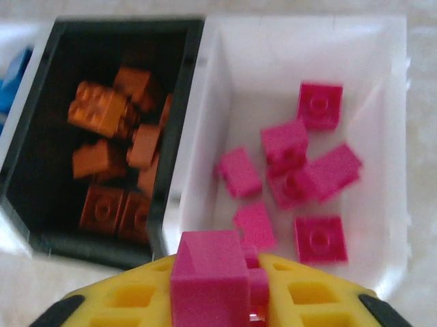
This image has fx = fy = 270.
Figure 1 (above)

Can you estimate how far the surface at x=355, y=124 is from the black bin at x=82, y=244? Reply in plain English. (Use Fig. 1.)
The distance is about 21.6cm.
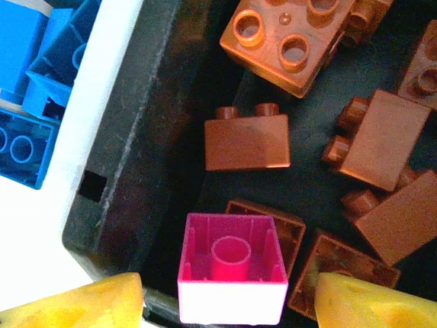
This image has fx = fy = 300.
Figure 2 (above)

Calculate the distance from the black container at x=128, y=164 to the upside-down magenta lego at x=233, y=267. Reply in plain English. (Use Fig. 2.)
It's about 4.2cm.
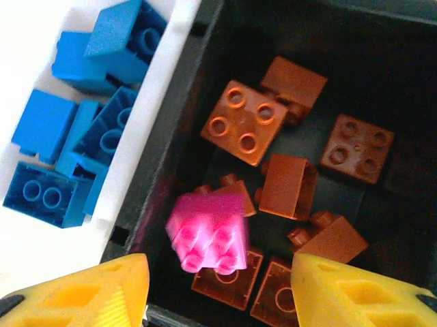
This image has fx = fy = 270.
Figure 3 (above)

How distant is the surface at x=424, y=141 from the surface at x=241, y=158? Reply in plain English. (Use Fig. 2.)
It comes to 8.2cm.
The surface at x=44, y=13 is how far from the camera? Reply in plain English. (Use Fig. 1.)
That's 32.4cm.
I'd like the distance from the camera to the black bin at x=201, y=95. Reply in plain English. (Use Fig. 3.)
Maybe 12.1cm.
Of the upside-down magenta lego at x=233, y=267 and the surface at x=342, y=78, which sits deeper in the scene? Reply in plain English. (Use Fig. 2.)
Farther: the surface at x=342, y=78
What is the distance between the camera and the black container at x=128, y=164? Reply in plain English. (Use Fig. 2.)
7.6cm, roughly.
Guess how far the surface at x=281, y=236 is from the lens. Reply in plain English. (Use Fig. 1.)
The surface at x=281, y=236 sits about 20.6cm away.
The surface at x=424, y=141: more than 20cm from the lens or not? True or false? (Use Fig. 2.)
False
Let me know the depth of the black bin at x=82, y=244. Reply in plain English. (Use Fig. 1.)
Roughly 19.2cm from the viewpoint.
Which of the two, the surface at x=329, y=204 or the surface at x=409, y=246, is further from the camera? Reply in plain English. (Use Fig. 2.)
The surface at x=329, y=204.
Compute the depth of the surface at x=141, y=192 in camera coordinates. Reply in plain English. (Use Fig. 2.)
Its depth is about 8.7cm.
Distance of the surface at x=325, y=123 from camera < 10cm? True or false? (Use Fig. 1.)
False
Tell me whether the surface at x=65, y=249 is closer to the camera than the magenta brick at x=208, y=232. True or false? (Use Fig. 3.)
False
